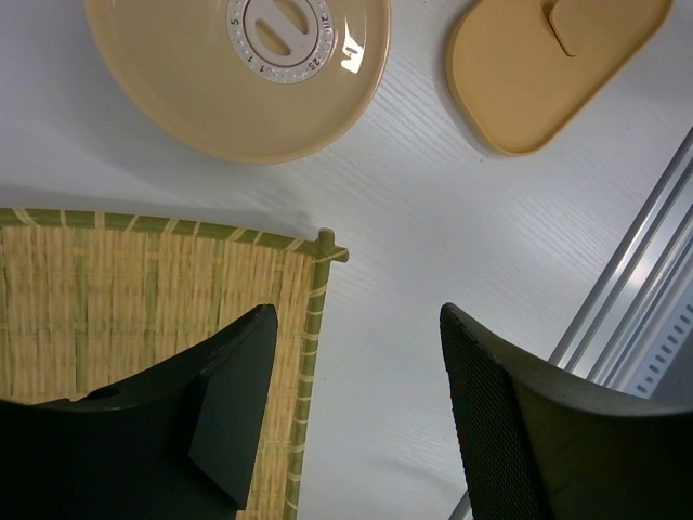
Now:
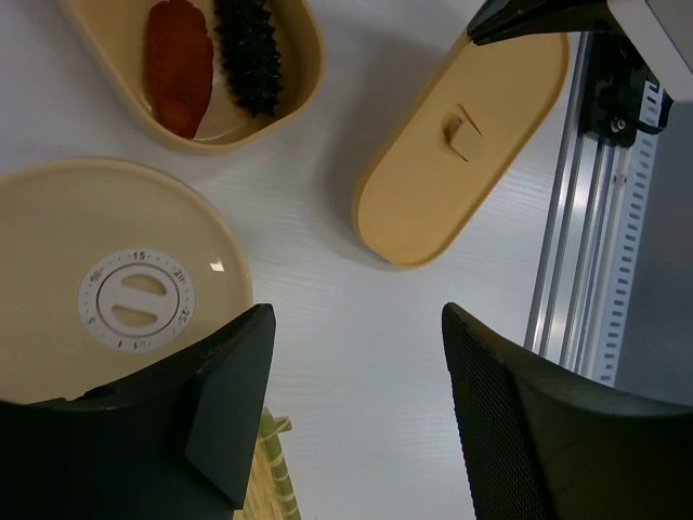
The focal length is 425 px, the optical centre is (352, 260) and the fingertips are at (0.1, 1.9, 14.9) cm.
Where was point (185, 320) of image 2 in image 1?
[313, 69]
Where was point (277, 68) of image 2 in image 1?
out of view
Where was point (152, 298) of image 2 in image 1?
[293, 30]
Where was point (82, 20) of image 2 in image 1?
out of view
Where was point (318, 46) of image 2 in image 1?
out of view
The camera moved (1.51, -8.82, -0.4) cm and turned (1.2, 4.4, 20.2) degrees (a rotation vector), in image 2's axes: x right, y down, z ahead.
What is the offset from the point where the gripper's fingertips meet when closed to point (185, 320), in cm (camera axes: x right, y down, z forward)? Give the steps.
Same point in image 1: (313, 69)
Lens distortion: small
With the camera's turn undone = (313, 69) rotated by (-1.2, -4.4, -20.2) degrees = (218, 108)
Shift in y = 108 - 320 = -212 px
Pixels from centre = 108 - 260 = -152 px
Depth = (focal length * move down - pixels from centre * move ahead) / shift = (425 * (-8.82) - (-152) * (-0.4)) / (-212) = (-3748.5 - 60.8) / (-212) = -3809.3 / (-212) = 18.0 cm
Right of the camera = (x - centre x) * depth / focal length = (185 - 352) * 18.0 / 425 = -7.1 cm
Down from the camera = (y - centre y) * depth / focal length = (320 - 260) * 18.0 / 425 = 2.5 cm
Offset = (right, down, depth) - fingertips = (-7.1, 2.5, 18.0) - (0.1, 1.9, 14.9) = (-7.2, 0.6, 3.1) cm
Between the fingers? no
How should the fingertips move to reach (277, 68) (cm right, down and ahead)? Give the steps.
Same point in image 1: out of view, so can't triangulate
Depth ≈ 23.6 cm
Right of the camera = (x - centre x) * depth / focal length = (277 - 352) * 23.6 / 425 = -4.2 cm
Down from the camera = (y - centre y) * depth / focal length = (68 - 260) * 23.6 / 425 = -10.7 cm
Offset = (right, down, depth) - fingertips = (-4.2, -10.7, 23.6) - (0.1, 1.9, 14.9) = (-4.3, -12.6, 8.7) cm
Between the fingers? no
